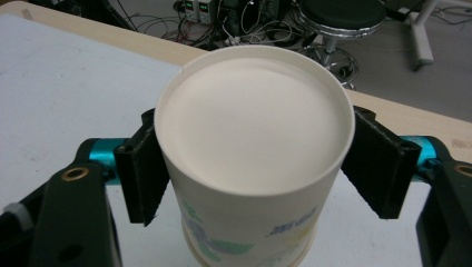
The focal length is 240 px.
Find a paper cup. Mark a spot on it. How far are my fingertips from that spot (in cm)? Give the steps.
Where the fingertips would meet: pixel (255, 147), depth ≈ 11.2 cm
Paper cup: pixel (254, 115), depth ≈ 8.5 cm
Ahead = object depth - fingertip depth = 8.5 - 11.2 = -2.7 cm
Right of the fingertips ≈ -0.2 cm
Down from the fingertips ≈ -1.3 cm
Straight-line distance = sqrt(ahead^2 + right^2 + down^2) = sqrt((-2.7)^2 + (-0.2)^2 + (-1.3)^2) = 3.0 cm
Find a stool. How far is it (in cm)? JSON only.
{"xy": [341, 19], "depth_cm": 84.8}
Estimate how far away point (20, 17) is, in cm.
51.4
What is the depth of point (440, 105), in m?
1.200
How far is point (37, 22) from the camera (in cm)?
46.3
